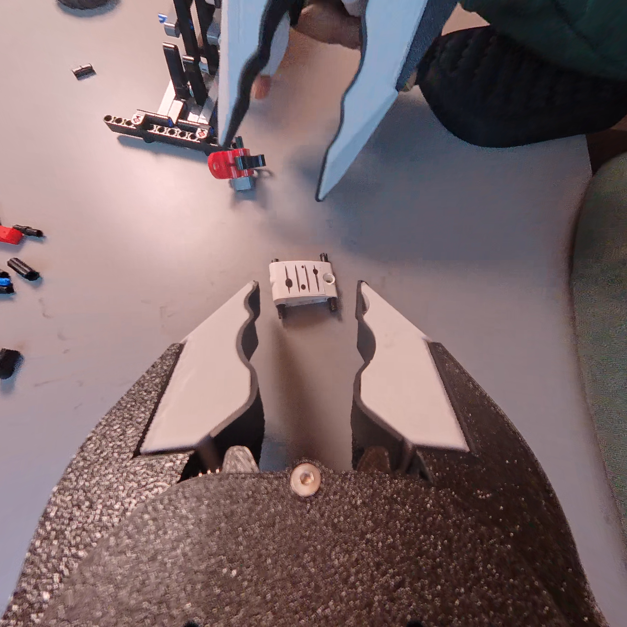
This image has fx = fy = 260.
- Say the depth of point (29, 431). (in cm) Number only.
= 13.7
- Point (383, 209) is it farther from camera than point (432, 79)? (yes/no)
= no
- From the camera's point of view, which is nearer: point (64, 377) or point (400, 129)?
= point (64, 377)
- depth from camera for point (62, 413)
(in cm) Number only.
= 14.1
